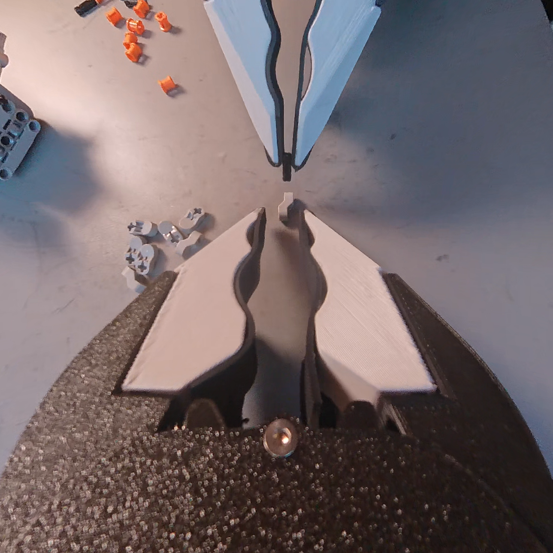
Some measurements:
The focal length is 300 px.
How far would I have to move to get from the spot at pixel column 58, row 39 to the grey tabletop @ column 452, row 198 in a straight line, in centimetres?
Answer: 27.1
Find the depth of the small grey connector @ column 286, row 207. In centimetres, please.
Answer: 15.4
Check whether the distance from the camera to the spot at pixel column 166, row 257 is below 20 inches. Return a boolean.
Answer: True
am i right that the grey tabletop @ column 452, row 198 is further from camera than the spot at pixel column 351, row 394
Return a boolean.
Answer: True
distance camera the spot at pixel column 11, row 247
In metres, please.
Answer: 0.171
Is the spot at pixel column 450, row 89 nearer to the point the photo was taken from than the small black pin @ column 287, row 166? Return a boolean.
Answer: False
